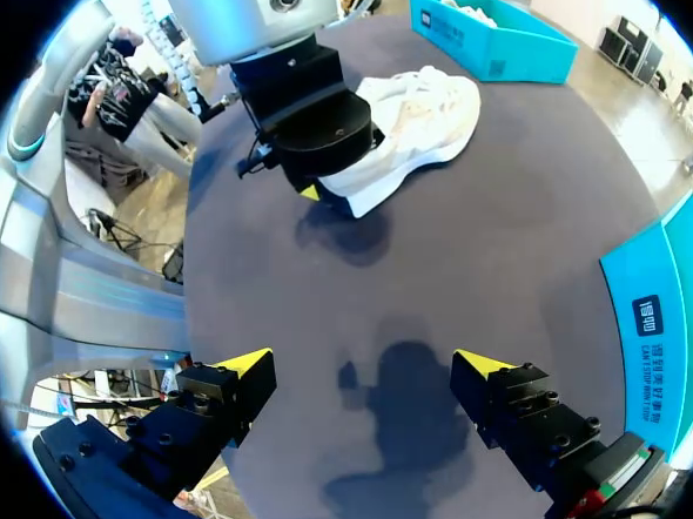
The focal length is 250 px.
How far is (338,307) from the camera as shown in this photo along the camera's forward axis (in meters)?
0.292

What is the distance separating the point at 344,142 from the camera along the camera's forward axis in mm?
141

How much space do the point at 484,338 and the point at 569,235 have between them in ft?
0.668

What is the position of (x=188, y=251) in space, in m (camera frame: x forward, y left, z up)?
(0.378, 0.284, 0.015)

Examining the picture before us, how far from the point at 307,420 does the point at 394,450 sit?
11.3 centimetres

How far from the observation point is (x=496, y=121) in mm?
323

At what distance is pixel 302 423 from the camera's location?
25.8cm

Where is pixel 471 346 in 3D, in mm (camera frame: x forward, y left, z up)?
(244, -142, -100)

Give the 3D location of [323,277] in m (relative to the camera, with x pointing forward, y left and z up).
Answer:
(0.307, 0.029, -0.023)

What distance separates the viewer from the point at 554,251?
0.246 m

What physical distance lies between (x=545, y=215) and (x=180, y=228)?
1.899 meters

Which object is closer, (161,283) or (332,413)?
(332,413)

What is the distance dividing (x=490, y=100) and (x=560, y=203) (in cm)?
24.1

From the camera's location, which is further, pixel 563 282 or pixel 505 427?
pixel 563 282

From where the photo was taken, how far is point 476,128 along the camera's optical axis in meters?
0.326

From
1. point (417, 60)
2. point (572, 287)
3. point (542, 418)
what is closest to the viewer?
point (542, 418)

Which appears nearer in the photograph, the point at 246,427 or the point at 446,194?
the point at 246,427

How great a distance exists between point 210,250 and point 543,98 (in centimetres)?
73.1

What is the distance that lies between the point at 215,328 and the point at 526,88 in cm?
75.7

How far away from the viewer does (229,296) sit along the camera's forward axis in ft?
1.087

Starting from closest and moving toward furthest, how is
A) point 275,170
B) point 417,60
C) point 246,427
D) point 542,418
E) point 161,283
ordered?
point 542,418 → point 246,427 → point 275,170 → point 417,60 → point 161,283

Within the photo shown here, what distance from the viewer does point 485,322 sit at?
248 millimetres

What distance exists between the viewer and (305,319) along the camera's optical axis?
0.972 feet
